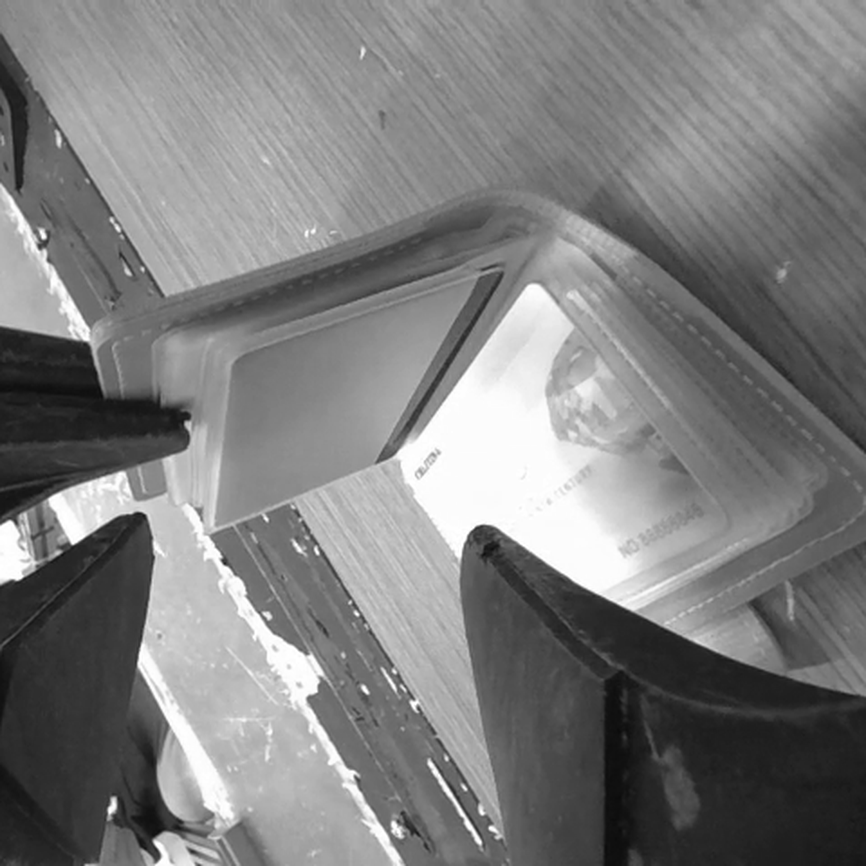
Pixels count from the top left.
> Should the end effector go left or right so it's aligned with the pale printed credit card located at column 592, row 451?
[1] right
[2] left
1
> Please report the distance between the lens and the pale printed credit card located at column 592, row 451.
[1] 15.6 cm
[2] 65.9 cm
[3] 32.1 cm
1
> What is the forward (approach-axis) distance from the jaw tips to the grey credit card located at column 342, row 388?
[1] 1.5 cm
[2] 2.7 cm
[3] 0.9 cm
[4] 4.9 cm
2
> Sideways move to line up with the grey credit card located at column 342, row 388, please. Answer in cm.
right: 0.8 cm
